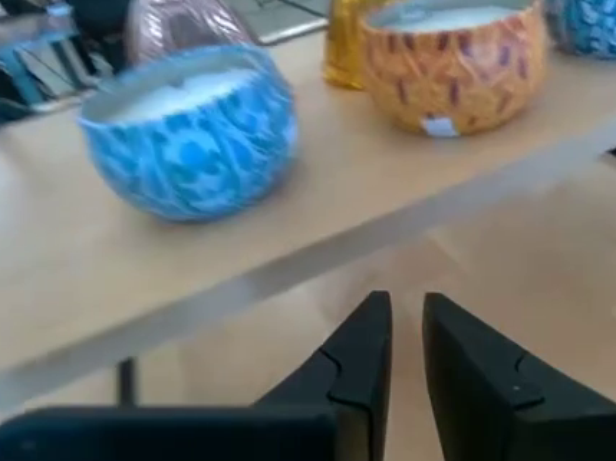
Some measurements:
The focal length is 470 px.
> How wide do my fingers need to spread to hold the blue-rimmed white holder seen at x=188, y=121? Answer in mm.
approx. 56 millimeters
> camera to the blue-rimmed white holder seen at x=188, y=121 distance pls
Answer in mm.
approx. 117 millimeters
